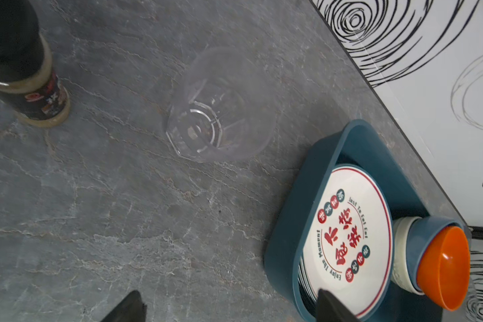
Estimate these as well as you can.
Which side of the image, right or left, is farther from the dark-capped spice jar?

Right

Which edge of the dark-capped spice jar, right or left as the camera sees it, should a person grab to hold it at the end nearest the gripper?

Right

